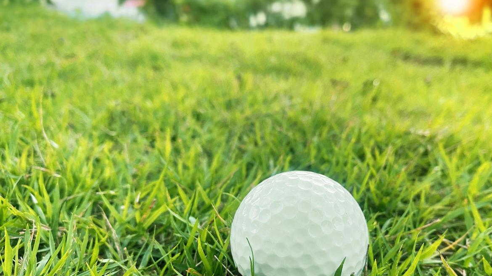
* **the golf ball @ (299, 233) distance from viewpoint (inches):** 5.2
